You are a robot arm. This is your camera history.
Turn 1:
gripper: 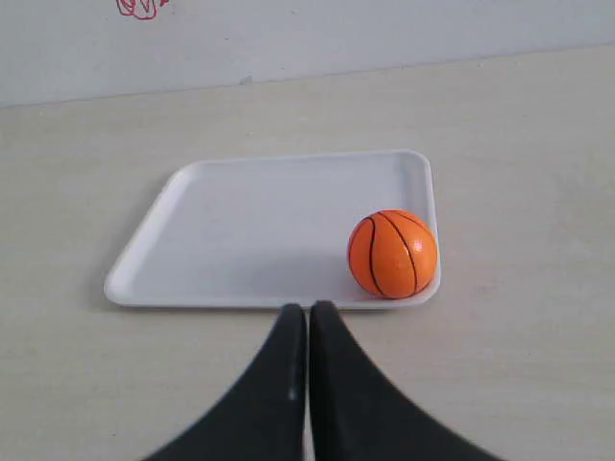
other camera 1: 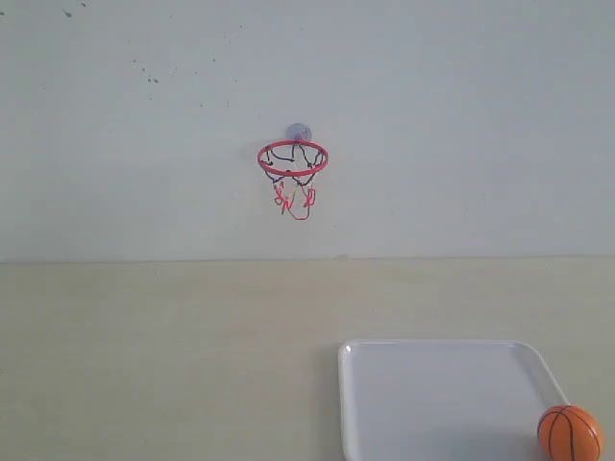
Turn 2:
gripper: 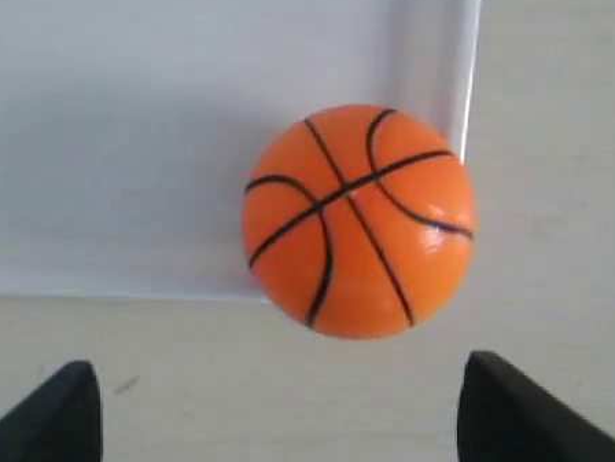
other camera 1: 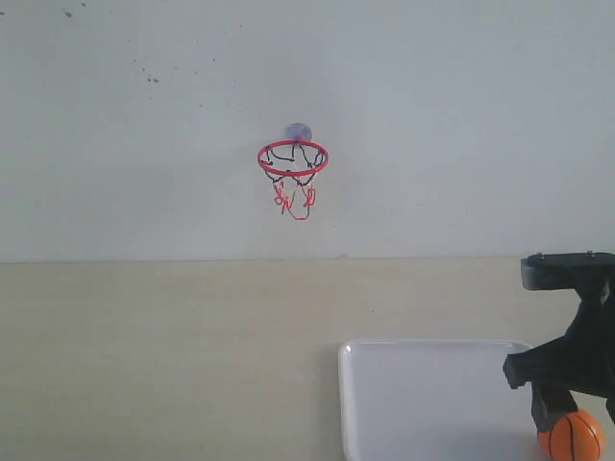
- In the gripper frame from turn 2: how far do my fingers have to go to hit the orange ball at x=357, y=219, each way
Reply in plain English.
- Approximately 1.6 centimetres to the right, 2.3 centimetres up and 3.9 centimetres forward.
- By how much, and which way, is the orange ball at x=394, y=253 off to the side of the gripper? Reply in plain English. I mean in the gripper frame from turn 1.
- My estimate is 5.6 centimetres to the right.
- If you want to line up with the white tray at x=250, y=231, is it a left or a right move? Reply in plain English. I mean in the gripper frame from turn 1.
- Looks like left.
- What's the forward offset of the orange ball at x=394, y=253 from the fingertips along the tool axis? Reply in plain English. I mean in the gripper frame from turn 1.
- Close to 16.8 centimetres.
